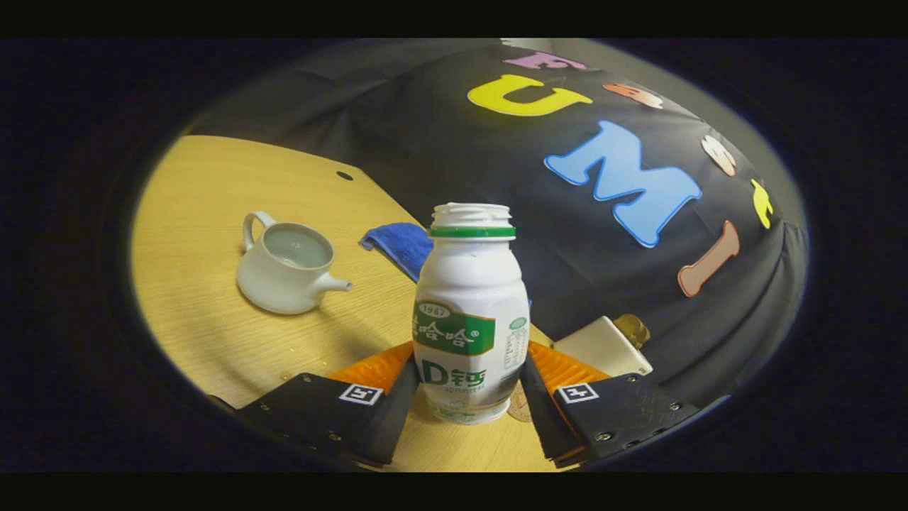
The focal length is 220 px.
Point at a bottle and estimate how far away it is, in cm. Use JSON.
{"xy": [471, 307], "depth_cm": 8.4}
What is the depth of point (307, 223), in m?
0.24
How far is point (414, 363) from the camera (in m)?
0.11
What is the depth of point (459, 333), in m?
0.09
